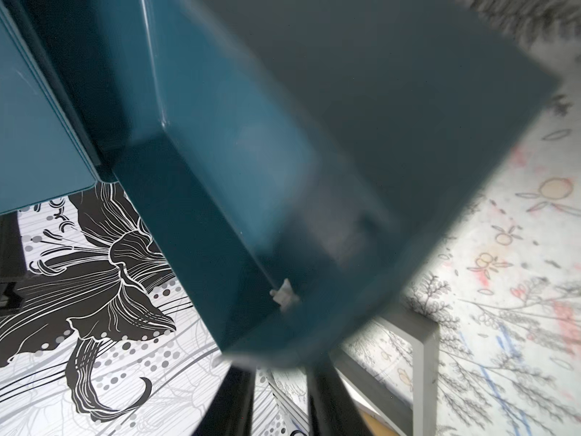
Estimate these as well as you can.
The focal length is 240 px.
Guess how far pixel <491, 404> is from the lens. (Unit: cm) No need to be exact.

15 centimeters

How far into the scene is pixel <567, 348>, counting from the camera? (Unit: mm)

114 millimeters

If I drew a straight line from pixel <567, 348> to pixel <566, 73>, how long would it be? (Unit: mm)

108 millimeters

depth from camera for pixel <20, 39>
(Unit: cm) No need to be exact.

11 centimeters

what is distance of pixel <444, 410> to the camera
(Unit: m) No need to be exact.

0.19 meters

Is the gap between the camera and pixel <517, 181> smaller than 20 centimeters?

yes

